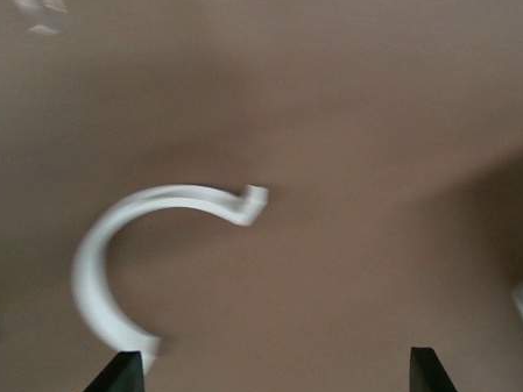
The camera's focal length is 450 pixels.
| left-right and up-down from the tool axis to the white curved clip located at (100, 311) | 16.2 cm to the left; 5.9 cm down. |
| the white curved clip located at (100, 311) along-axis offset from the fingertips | 20.4 cm. |
